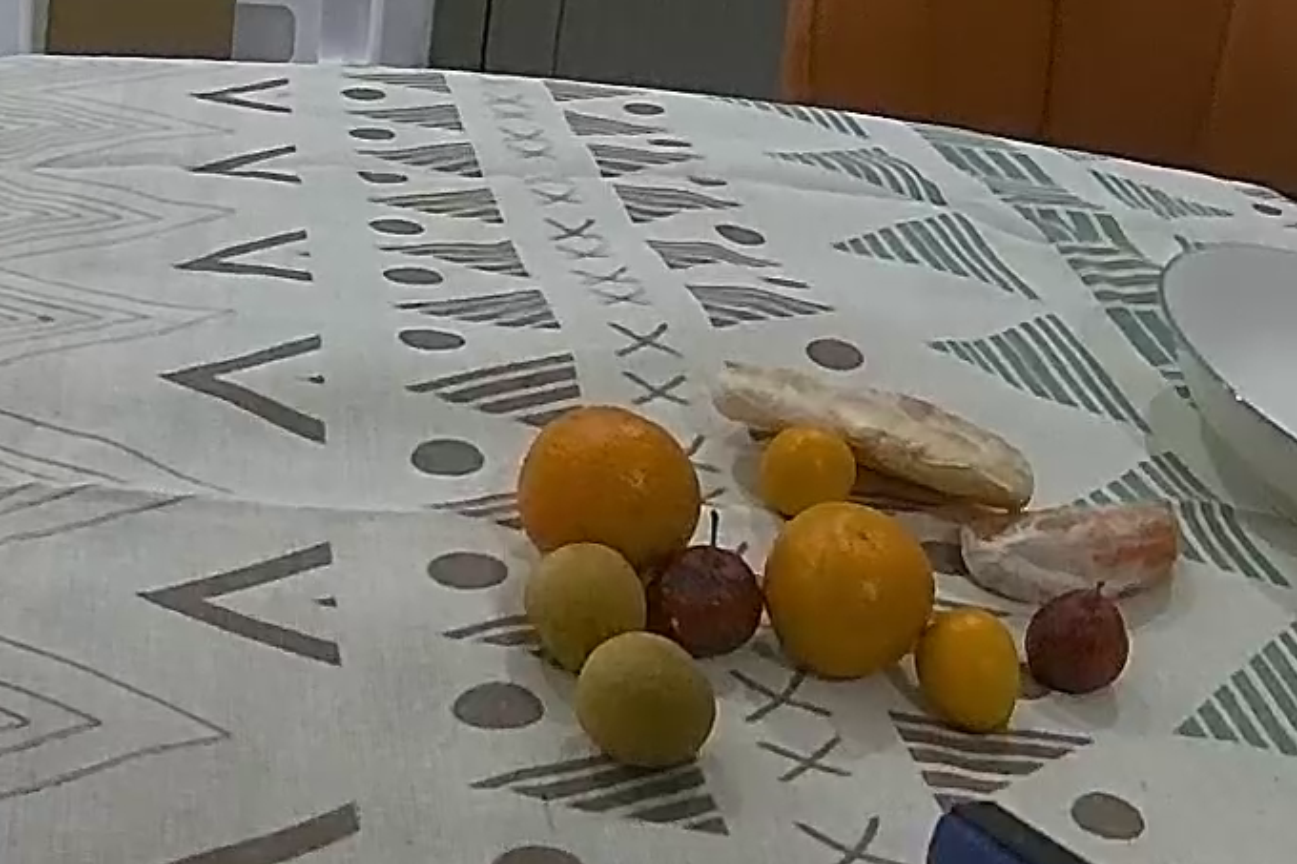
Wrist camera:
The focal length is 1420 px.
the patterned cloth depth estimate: 331 mm
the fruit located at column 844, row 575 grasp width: 36 mm
